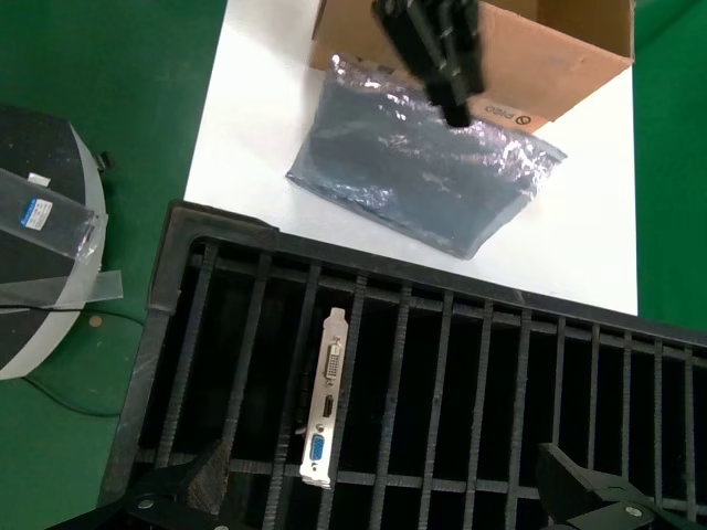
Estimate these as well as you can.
Question: From the camera, how far is the round grey stand at (x=69, y=162) (m)? Roughly is fine.
Answer: Maybe 0.81 meters.

Question: nearer the camera? pixel (x=152, y=165) or pixel (x=426, y=127)
Answer: Pixel (x=426, y=127) is the nearer one.

Question: What's the depth of pixel (x=339, y=34) in this frame (m)? Roughly is fine.
Answer: 0.45 meters, roughly.

Question: At what distance from the camera does pixel (x=457, y=297) appear (m)? Roughly is fine.
Answer: Depth: 0.37 meters.

Question: Which is closer to where the photo was taken from, pixel (x=50, y=316) or pixel (x=128, y=277)?
Answer: Pixel (x=50, y=316) is in front.

Question: Say the depth of pixel (x=136, y=173). Use m. Roughly is fine.
Answer: It's 1.06 meters away.

Question: Find the real distance, not the image one, between the round grey stand at (x=69, y=162) and pixel (x=136, y=173). Use m. Roughly is fine.
Answer: Approximately 0.26 meters.

